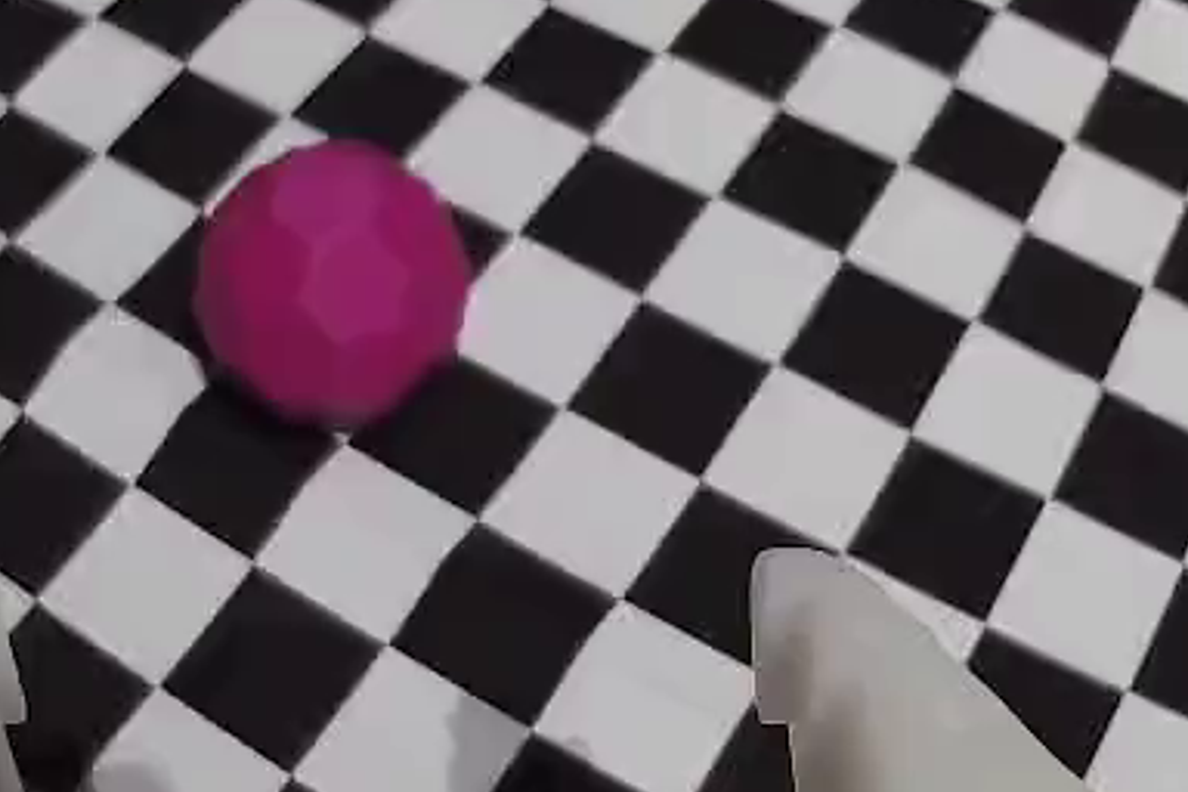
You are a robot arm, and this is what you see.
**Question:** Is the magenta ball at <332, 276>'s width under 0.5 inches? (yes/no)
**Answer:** No

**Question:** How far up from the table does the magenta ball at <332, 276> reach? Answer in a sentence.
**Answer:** Its top is 1.2 inches up.

